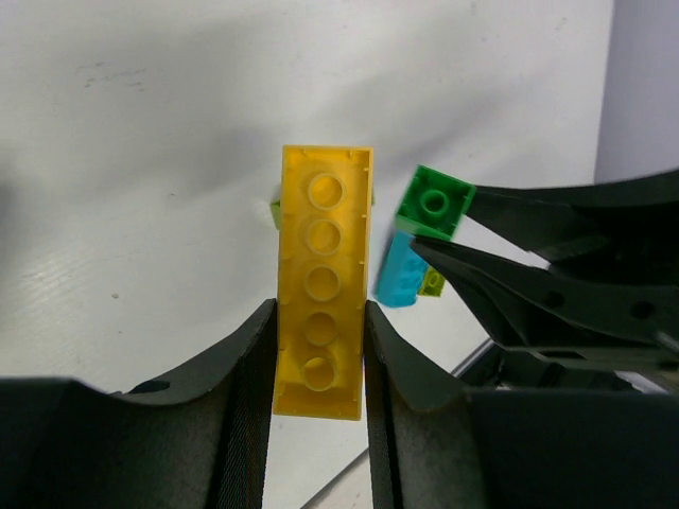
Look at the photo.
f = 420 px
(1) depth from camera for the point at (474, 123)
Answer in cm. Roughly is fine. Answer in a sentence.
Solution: The distance from the camera to the point at (474, 123) is 37 cm.
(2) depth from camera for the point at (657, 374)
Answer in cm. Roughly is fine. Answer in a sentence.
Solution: The distance from the camera to the point at (657, 374) is 16 cm.
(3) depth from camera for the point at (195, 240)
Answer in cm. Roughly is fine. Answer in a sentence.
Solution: The distance from the camera to the point at (195, 240) is 24 cm.
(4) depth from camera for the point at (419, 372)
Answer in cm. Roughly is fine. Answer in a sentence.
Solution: The distance from the camera to the point at (419, 372) is 8 cm.
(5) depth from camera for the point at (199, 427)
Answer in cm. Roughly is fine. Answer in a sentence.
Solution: The distance from the camera to the point at (199, 427) is 6 cm.
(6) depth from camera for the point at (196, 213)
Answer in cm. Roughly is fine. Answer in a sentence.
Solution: The distance from the camera to the point at (196, 213) is 24 cm.
